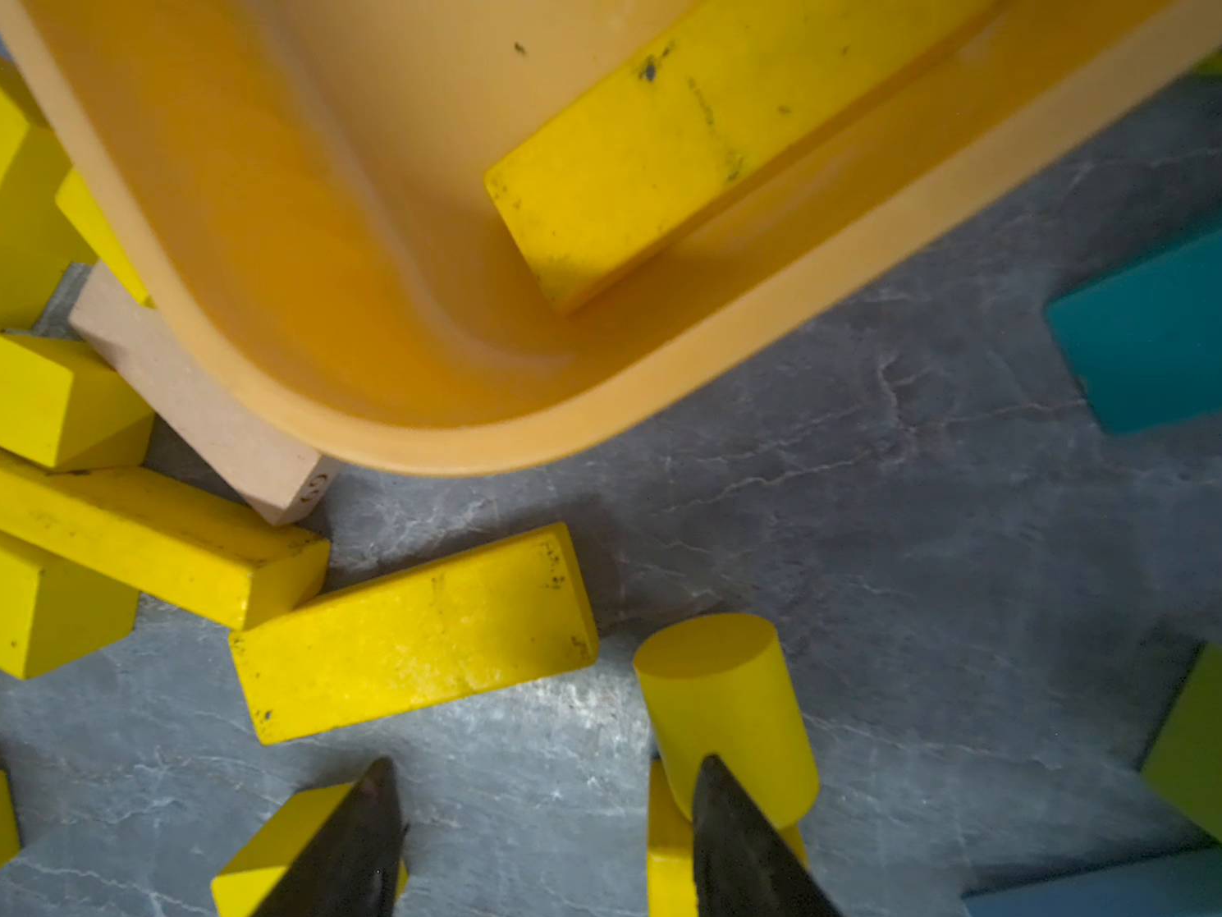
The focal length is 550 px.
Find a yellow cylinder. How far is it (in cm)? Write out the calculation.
Position in the image: (713, 668)
Edge pixels: (659, 747), (798, 706)
Size in the image = √((798 - 659)² + (747 - 706)²) = 145 px
Real size ≈ 2.8 cm
Distance from the camera = focal length · real size / size in the image = 550 · 2.8 / 145 = 10.6 cm
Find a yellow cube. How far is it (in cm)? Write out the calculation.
Position in the image: (24, 607)
Edge pixels: (0, 668), (49, 553)
Size in the image = √((49 - 0)² + (668 - 553)²) = 125 px
Real size ≈ 3.1 cm
Distance from the camera = focal length · real size / size in the image = 550 · 3.1 / 125 = 13.6 cm
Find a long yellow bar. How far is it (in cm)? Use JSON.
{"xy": [177, 542], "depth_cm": 12.2}
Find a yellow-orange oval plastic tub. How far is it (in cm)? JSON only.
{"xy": [281, 138], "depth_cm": 12.3}
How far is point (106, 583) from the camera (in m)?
0.148
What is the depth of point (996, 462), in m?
0.115
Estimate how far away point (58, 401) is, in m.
0.130
